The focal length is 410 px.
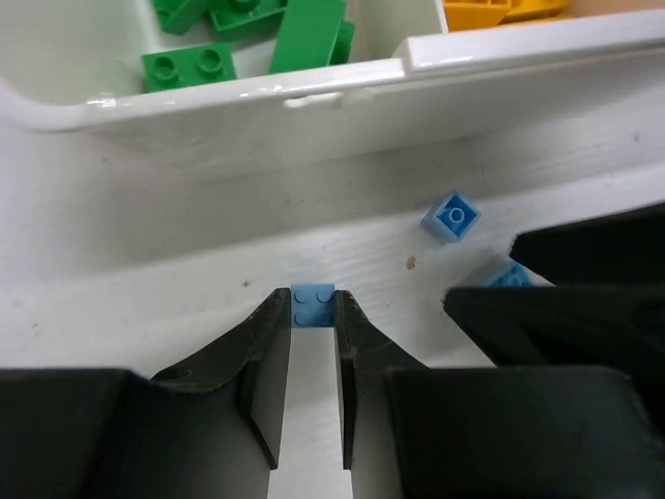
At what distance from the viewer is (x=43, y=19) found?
0.296ft

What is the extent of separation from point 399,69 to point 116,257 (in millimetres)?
131

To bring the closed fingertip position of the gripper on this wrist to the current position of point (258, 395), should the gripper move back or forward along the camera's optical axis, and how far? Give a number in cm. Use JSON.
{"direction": "back", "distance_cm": 7.4}

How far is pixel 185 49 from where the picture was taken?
0.14 metres

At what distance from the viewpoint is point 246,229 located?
6.54 inches

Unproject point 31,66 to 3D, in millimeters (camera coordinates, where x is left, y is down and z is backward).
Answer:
(61, -38, -81)

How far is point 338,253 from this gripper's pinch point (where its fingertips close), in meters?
0.03

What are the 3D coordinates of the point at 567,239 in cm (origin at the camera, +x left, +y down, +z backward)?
(-8.5, -0.6, -14.8)

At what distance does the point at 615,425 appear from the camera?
0.03 metres

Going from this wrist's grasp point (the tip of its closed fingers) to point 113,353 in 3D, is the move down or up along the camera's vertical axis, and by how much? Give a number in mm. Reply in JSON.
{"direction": "down", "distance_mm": 22}

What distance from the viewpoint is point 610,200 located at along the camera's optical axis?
192mm

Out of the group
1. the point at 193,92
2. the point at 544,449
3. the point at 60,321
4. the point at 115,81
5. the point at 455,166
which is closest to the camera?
the point at 544,449

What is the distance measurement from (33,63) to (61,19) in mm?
26

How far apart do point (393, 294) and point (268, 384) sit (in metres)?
0.10

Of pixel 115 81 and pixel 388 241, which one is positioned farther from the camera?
pixel 388 241

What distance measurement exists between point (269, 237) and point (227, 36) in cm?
7.9

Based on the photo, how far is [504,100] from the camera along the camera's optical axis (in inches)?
4.79

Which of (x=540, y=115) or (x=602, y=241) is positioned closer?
(x=602, y=241)

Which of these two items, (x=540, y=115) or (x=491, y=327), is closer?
(x=491, y=327)

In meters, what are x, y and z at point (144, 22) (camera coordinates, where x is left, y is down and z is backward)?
(0.074, -0.091, -0.157)

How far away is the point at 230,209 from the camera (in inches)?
6.51

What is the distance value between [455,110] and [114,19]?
0.12 m

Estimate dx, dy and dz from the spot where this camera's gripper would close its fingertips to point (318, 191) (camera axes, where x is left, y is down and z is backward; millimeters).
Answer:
(1, -43, -21)

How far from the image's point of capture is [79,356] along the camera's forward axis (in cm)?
15.5

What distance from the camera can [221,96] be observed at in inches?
2.99

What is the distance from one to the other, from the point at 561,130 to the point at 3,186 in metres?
0.24

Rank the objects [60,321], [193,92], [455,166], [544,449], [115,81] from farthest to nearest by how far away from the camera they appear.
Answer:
[455,166], [60,321], [115,81], [193,92], [544,449]
